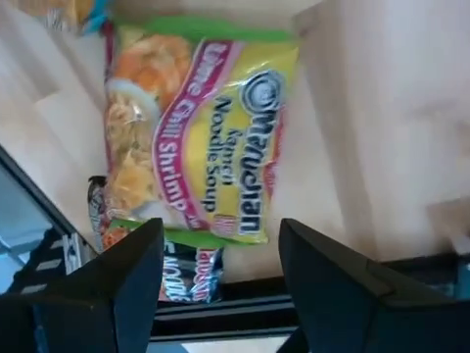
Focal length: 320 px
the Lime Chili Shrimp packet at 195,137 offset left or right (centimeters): 1.1 to the left
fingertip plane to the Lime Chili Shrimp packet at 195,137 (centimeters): 7.1
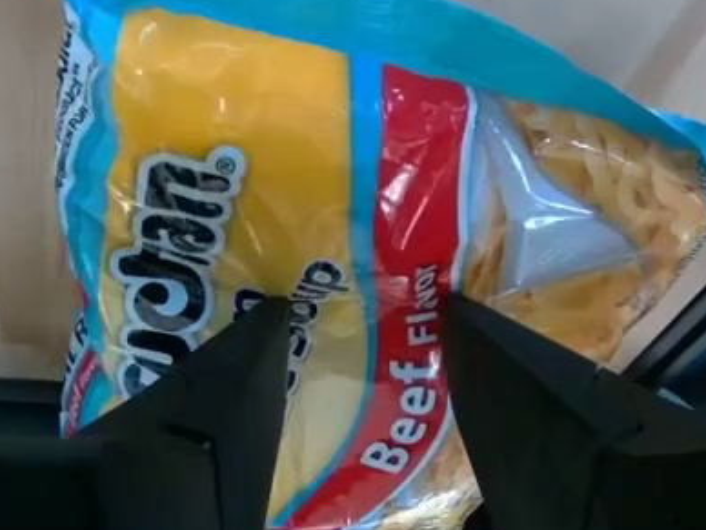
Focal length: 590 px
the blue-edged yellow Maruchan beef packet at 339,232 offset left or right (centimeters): 0.5 to the left
